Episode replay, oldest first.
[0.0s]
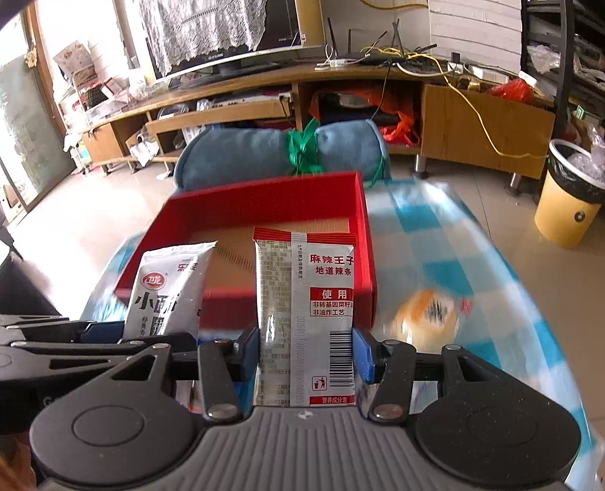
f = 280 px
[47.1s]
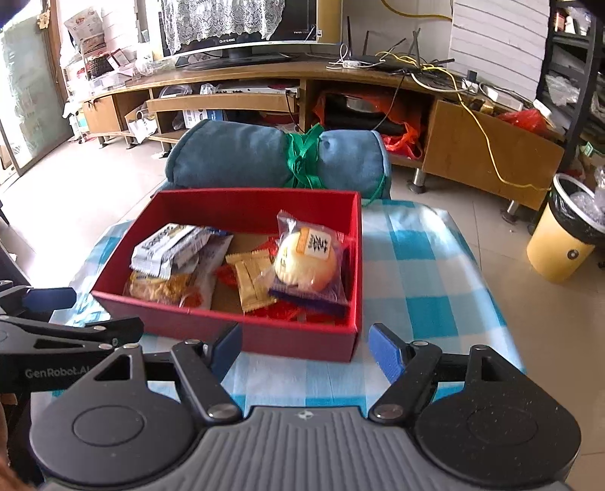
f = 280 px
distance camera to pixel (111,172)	113.5 cm
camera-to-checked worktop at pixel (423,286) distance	31.5 cm
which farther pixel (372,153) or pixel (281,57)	Pixel (281,57)
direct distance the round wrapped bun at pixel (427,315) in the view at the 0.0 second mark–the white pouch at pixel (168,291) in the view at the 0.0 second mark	20.4 cm
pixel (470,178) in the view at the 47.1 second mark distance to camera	71.7 cm
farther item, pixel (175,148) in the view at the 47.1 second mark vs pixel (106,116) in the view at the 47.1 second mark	Pixel (106,116) in the view at the 47.1 second mark
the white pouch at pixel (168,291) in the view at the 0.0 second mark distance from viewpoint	16.7 cm
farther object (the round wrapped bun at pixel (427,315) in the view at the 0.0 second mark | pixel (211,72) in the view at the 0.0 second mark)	Pixel (211,72) in the view at the 0.0 second mark
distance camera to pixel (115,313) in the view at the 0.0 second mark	33.8 cm
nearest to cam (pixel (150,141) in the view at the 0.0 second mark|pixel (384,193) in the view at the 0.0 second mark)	Pixel (384,193) in the view at the 0.0 second mark
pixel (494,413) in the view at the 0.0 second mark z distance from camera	4.7 cm
